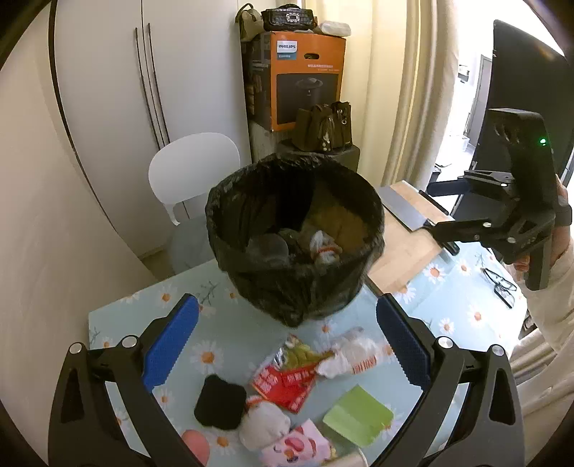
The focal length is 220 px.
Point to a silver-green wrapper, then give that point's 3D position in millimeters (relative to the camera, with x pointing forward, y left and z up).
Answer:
[297,350], at (299, -18, -175)

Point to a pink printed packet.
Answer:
(296, 445)

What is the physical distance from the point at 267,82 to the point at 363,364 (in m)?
1.080

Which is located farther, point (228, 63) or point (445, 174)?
point (445, 174)

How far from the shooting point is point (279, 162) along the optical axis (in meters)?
0.354

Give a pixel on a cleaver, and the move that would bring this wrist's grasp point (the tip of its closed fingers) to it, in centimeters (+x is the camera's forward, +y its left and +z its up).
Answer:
[405, 208], offset (39.2, -31.6, 10.0)

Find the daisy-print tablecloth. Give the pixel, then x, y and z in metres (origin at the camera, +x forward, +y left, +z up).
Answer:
(229, 341), at (0.329, 0.094, -0.179)

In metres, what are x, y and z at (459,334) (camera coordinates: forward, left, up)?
(0.302, -0.342, -0.199)

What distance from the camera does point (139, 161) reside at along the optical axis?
960 millimetres

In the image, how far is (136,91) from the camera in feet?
2.369

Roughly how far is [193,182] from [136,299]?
633 mm

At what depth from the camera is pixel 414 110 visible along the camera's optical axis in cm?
69.8

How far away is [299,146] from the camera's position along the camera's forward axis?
1.013 metres

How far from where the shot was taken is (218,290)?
0.399 m

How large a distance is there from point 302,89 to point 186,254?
0.929m

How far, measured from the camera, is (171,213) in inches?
35.94

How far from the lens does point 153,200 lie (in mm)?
1155

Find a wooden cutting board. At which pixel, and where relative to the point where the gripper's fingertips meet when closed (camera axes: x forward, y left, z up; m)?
(405, 244), offset (0.316, -0.268, 0.010)

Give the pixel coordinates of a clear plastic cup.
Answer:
(267, 248)

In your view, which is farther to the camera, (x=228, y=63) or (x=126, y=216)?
(x=126, y=216)

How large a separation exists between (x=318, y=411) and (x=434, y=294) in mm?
321

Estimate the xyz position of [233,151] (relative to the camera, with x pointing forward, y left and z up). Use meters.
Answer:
(0.889, 0.227, 0.352)

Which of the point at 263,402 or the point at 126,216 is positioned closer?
the point at 263,402
